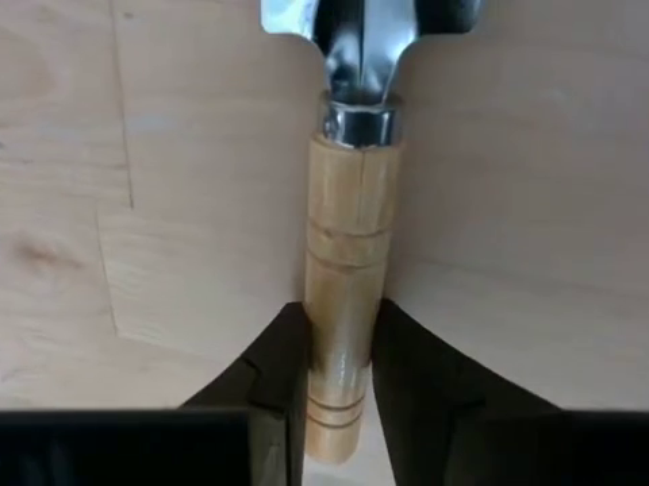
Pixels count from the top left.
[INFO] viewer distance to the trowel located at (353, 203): 3.3 inches
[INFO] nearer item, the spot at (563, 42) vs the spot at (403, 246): the spot at (563, 42)
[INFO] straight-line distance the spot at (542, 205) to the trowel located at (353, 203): 1.6 inches
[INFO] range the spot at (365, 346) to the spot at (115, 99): 3.1 inches
